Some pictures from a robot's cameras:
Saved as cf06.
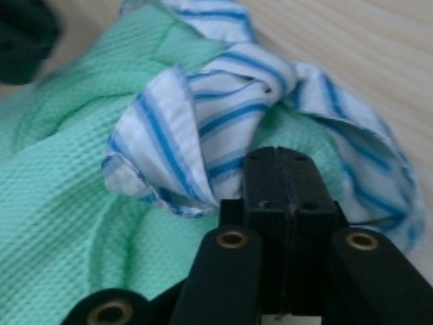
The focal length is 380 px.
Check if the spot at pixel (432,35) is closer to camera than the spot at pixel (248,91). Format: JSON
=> {"result": false}
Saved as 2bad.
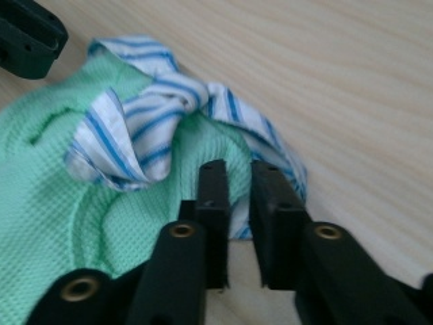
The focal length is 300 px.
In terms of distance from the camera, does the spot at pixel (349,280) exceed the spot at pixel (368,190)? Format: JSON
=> {"result": false}
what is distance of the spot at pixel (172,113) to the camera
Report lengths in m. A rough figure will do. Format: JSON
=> {"result_m": 0.10}
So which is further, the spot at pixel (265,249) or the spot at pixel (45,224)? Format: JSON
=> {"result": "spot at pixel (45,224)"}
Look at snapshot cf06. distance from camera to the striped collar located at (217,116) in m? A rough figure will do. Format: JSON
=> {"result_m": 0.10}
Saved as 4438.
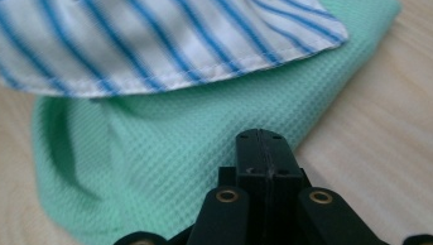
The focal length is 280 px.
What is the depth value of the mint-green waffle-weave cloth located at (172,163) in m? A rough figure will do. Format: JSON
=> {"result_m": 0.09}
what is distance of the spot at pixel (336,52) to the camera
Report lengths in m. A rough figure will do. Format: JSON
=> {"result_m": 0.11}
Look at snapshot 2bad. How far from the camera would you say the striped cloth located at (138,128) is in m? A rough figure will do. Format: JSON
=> {"result_m": 0.10}
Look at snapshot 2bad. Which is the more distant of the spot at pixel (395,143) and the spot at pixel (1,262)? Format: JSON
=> {"result": "spot at pixel (395,143)"}
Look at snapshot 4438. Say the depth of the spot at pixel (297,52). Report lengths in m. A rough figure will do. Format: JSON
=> {"result_m": 0.10}
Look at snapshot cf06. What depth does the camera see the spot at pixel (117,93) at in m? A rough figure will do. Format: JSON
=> {"result_m": 0.14}
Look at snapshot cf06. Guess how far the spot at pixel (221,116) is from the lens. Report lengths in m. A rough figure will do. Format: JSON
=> {"result_m": 0.10}
